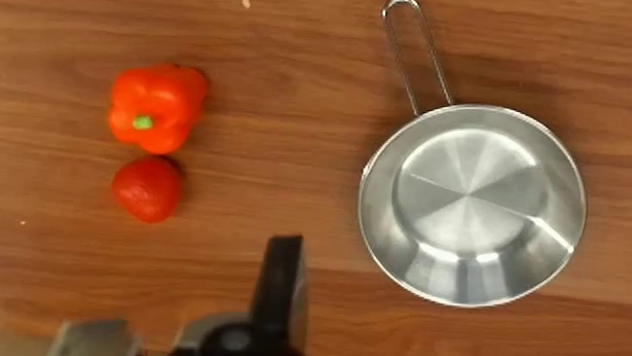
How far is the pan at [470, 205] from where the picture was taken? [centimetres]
46.3cm
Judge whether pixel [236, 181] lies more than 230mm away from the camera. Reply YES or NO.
YES
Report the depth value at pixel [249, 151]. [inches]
19.1in
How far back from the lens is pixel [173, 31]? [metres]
0.459m
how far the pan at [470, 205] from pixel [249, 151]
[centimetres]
14.4cm
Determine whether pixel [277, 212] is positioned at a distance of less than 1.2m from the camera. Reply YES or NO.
YES
